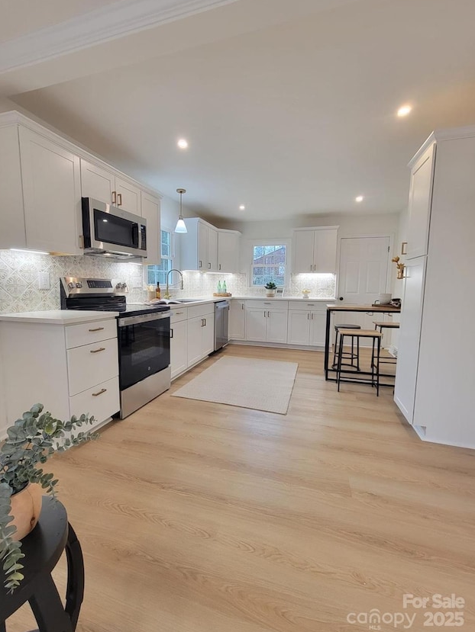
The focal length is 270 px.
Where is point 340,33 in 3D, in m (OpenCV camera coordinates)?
(0.57, -1.56, 1.50)

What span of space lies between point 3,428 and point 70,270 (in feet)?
4.53

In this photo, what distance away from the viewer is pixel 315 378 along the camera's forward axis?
11.8 feet

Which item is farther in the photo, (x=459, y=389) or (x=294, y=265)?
(x=294, y=265)

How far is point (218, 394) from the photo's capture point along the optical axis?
119 inches

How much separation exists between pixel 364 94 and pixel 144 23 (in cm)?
153

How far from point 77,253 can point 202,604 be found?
242 cm

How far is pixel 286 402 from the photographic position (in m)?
2.85

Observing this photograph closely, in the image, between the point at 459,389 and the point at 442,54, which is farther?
the point at 459,389

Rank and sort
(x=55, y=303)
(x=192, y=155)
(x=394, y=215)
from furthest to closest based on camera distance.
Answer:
(x=394, y=215), (x=192, y=155), (x=55, y=303)

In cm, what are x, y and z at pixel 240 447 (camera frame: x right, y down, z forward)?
(2, 99, 208)

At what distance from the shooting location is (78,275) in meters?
2.63

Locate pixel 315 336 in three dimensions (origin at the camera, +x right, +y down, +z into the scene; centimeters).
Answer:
(143, 38, 507)

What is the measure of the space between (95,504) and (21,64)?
8.70 ft

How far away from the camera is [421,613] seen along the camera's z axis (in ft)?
3.42

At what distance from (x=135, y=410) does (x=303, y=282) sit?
4.21 m

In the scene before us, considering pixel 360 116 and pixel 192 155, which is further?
pixel 192 155

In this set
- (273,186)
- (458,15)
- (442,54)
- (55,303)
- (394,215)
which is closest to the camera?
(458,15)

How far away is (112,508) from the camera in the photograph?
151 centimetres

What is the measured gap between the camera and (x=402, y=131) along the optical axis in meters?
2.47

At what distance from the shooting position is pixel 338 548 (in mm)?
1290

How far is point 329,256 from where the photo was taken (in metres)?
5.26

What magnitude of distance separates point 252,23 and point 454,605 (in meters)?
2.69
